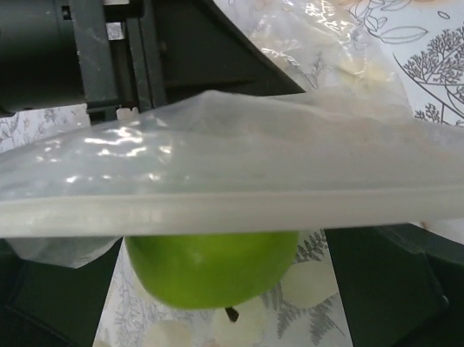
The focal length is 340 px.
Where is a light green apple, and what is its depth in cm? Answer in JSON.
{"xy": [208, 269], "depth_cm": 11.8}
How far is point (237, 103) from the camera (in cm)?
14.4
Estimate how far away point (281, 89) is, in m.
0.159
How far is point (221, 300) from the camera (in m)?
0.123
